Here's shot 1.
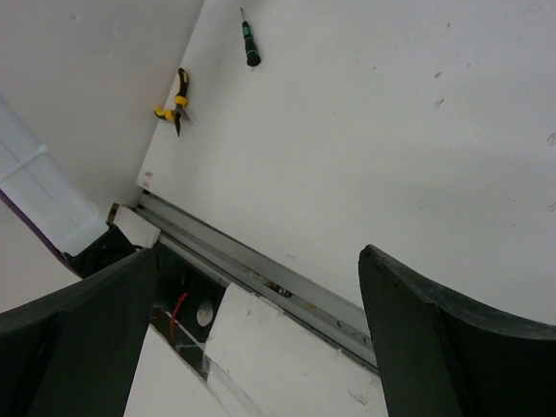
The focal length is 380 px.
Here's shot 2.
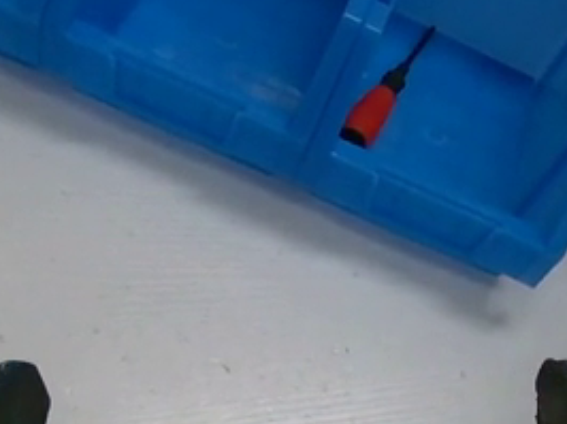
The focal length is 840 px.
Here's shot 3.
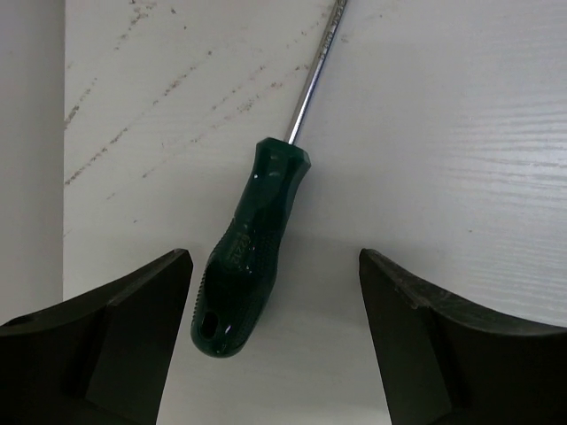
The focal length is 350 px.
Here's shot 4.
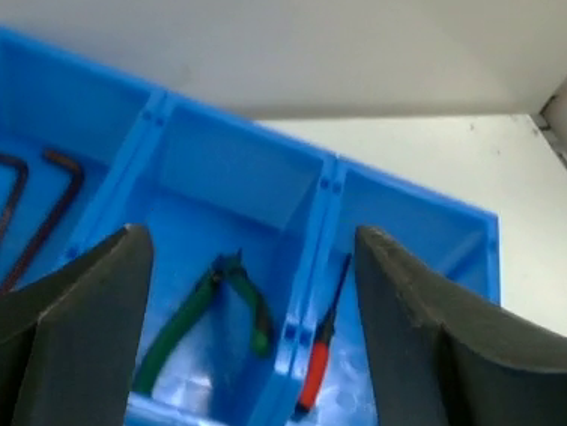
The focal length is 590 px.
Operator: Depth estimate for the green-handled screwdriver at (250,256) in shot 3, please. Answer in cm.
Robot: 14.2 cm.
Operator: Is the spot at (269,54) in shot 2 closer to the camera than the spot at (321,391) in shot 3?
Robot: No.
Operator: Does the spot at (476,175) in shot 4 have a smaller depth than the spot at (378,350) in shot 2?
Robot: No.
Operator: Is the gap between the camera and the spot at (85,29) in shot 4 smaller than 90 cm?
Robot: Yes.
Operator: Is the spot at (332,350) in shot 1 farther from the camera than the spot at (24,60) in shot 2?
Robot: No.
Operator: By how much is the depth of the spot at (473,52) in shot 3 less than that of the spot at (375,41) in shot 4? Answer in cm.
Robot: 48.2 cm.
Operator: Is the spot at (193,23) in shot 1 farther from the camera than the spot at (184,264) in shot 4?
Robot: Yes.
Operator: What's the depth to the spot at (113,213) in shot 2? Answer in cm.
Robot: 45.0 cm.
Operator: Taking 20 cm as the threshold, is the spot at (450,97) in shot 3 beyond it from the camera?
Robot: No.
